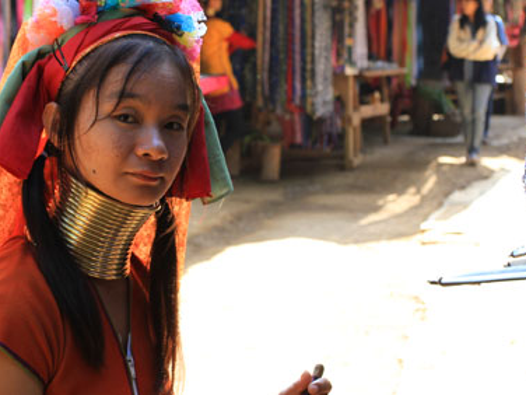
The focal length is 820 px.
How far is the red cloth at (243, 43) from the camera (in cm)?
825.8
